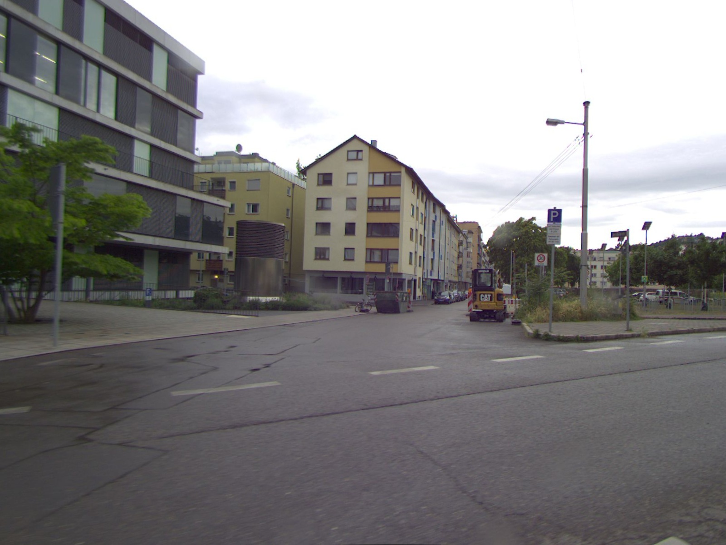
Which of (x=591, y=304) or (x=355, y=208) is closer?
(x=591, y=304)

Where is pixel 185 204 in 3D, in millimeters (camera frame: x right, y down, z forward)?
(-12836, -4733, 33610)

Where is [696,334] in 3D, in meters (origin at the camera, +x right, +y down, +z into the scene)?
(10.13, 1.79, 12.85)

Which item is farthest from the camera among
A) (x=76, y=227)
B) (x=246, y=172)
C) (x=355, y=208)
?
(x=246, y=172)

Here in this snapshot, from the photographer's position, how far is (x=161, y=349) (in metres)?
9.70

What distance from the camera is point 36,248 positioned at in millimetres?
12981

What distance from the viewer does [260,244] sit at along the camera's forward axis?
31.1 metres

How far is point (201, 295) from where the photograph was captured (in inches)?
1145

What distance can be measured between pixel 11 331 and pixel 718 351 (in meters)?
16.1

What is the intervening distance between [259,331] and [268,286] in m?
18.3

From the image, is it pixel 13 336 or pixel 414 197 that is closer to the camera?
pixel 13 336

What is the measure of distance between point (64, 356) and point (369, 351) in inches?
220

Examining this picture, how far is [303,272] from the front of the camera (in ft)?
212

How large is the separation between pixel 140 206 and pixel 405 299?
2129 cm

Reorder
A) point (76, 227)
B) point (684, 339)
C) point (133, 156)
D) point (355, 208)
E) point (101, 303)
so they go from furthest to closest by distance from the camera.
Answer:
point (355, 208) → point (133, 156) → point (101, 303) → point (76, 227) → point (684, 339)

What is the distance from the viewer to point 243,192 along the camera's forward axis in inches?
2179

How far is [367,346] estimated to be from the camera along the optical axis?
10.2 m

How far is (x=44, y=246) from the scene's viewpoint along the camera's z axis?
12940 millimetres

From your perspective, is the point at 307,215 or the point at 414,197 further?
the point at 414,197

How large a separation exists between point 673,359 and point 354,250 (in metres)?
42.9

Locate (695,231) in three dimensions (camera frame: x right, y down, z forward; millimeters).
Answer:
(25228, -2990, 32164)

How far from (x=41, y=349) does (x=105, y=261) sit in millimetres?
5388

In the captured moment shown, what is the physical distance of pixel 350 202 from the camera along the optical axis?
51216 mm
